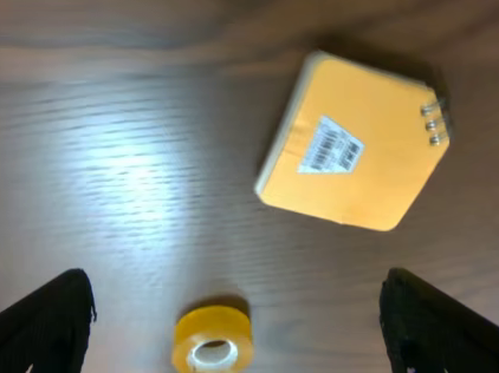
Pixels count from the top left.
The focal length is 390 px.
Suppose the image is a map with north at the bottom. Is the yellow notepad north of the tape roll?
=> no
Which direction, left or right, would you tug the yellow notepad to get it farther from the middle of the image?
=> right
If the yellow notepad should be pushed away from the tape roll, do the fingers go on its left or right side in the camera image?
=> left
After rotating the image 180 degrees, would the tape roll be shown lower than the yellow notepad?
=> no
